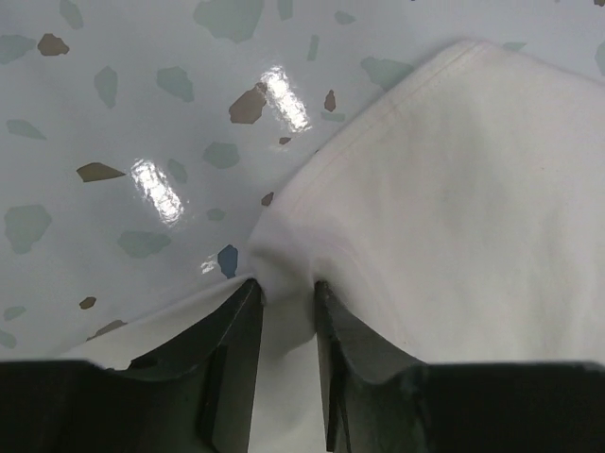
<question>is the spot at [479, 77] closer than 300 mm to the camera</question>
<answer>Yes.</answer>
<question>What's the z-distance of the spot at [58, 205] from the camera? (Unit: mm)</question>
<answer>I'd say 152 mm.</answer>
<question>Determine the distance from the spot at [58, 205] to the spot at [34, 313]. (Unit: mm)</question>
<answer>I'd say 49 mm.</answer>
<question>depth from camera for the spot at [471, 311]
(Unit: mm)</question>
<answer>The camera is 177 mm from the spot at [471, 311].</answer>
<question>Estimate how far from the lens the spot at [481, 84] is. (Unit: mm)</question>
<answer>161 mm or so.</answer>
